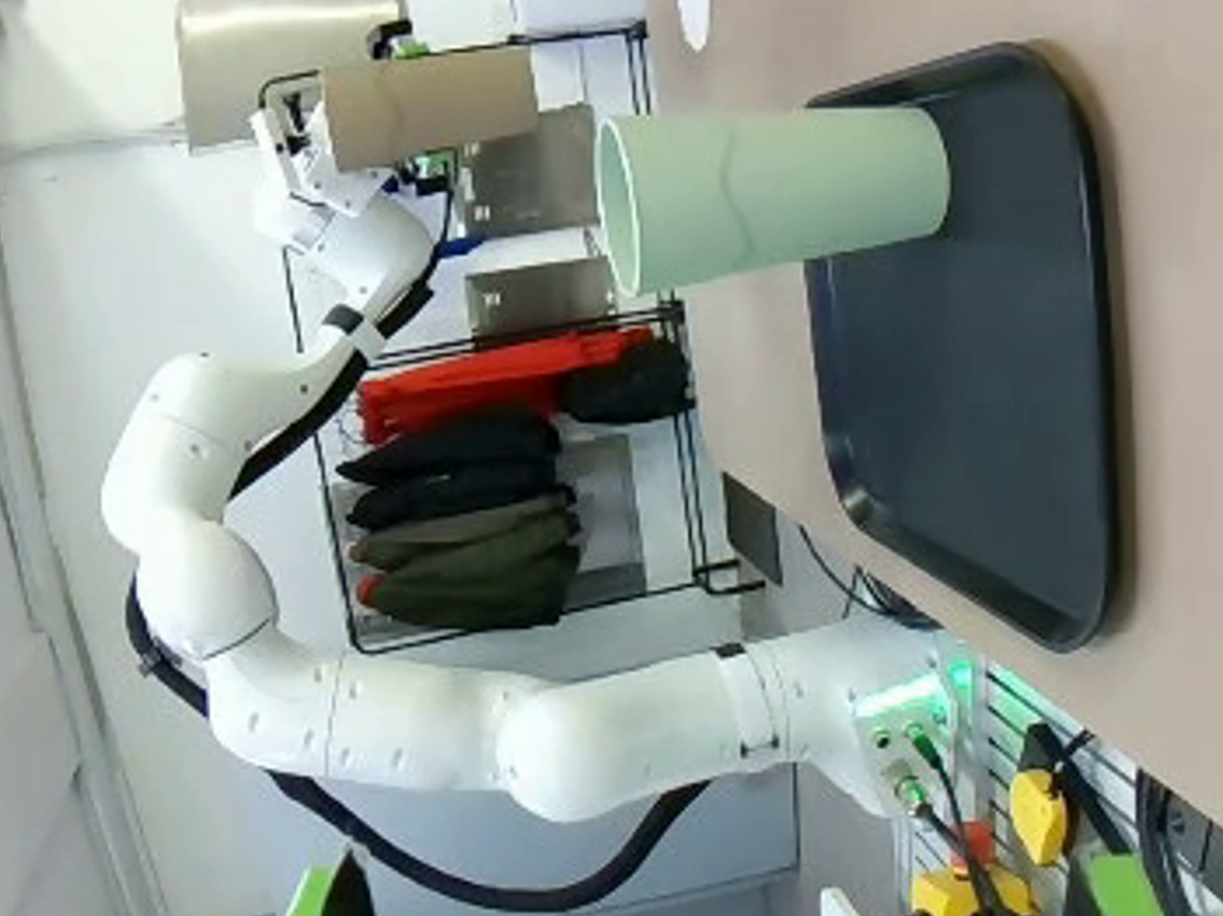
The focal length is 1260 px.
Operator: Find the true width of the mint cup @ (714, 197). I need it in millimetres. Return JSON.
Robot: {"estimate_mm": 71}
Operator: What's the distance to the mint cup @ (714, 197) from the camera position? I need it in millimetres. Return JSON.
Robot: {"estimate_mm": 545}
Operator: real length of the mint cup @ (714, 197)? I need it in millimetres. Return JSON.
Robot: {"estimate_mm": 171}
